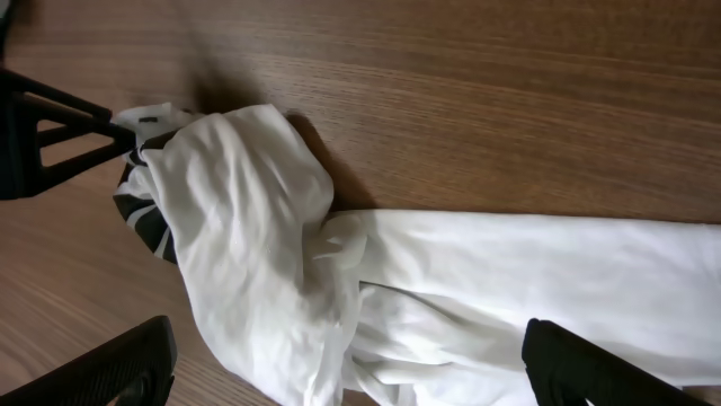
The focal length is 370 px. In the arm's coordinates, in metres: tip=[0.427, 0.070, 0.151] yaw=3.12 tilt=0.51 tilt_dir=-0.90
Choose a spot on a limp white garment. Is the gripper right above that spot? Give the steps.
Limp white garment: pixel (376, 302)
Where the gripper would land: (437, 244)
Error right in the image ≈ -0.043 m
Error up in the image ≈ -0.045 m
Image right, in the arm's axes = (cos(yaw), sin(yaw)) = (cos(3.12), sin(3.12)) = (-1.000, 0.022)
Image up, in the arm's axes = (-sin(yaw), cos(yaw)) = (-0.022, -1.000)
Move = error right × image right + error up × image up = -0.043 × (-1.000, 0.022) + (-0.045) × (-0.022, -1.000) = (0.044, 0.044) m
Goal = tip + move = (0.427, 0.070) + (0.044, 0.044) = (0.471, 0.114) m
Length of the move = √(0.044² + 0.044²) = 0.062 m
Lined up (within 0.02 m)? 0.062 ≥ 0.02, so no
